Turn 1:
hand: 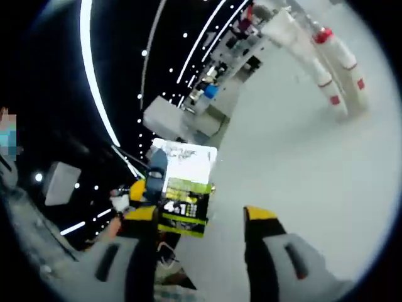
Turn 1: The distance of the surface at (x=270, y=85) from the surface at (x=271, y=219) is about 544 mm.
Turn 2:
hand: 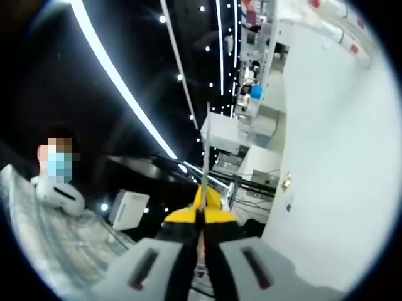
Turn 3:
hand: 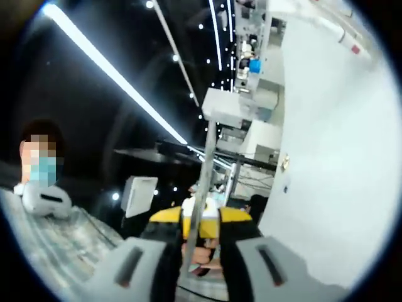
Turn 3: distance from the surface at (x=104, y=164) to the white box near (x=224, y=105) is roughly 3908 mm
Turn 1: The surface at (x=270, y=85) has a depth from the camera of 447 mm.
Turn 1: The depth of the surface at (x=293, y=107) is 257 mm.
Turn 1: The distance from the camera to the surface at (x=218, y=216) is 309 mm.
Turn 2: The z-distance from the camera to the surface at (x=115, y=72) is 1246 mm.
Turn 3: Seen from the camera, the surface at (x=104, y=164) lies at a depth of 1867 mm.
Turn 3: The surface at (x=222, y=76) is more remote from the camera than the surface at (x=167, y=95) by 2023 mm.
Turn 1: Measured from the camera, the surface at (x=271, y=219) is 79 mm away.
